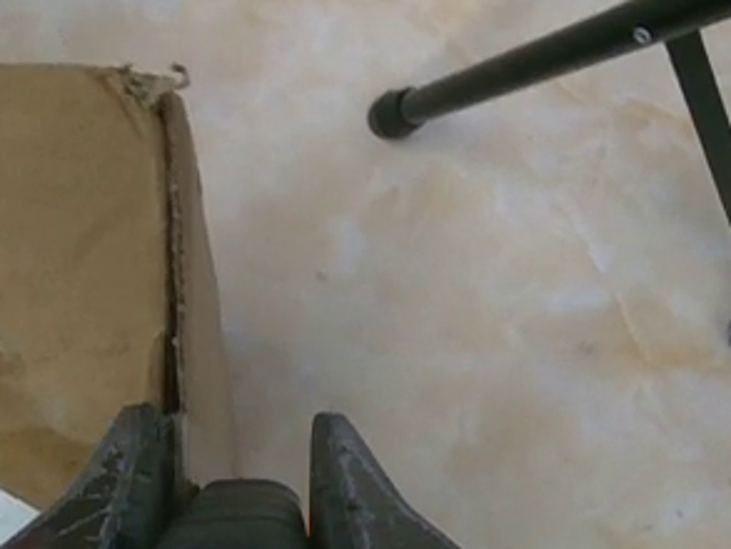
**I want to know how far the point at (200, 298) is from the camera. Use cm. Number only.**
17.7

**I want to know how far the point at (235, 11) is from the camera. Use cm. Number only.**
43.7

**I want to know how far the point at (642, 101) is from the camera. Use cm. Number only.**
43.5

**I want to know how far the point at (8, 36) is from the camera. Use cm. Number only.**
42.8

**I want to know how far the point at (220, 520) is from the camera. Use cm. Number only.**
11.3

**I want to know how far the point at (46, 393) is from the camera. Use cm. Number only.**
15.2

